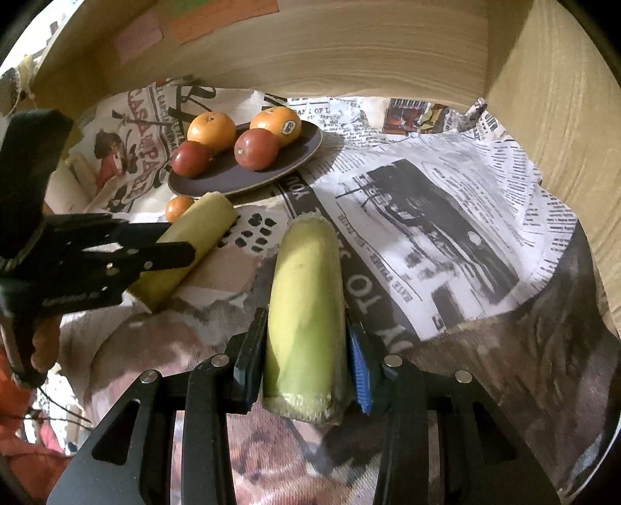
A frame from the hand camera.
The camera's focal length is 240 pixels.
Do you think the point at (x=377, y=260) or the point at (x=336, y=432) is closer to the camera? -> the point at (x=336, y=432)
Do you think the point at (x=384, y=377) or the point at (x=252, y=291) is closer to the camera? -> the point at (x=384, y=377)
Do you think the point at (x=114, y=273) or the point at (x=274, y=161) is closer to the camera? -> the point at (x=114, y=273)
What's the camera depth reading for the point at (x=332, y=462)? [m] -> roughly 0.079 meters
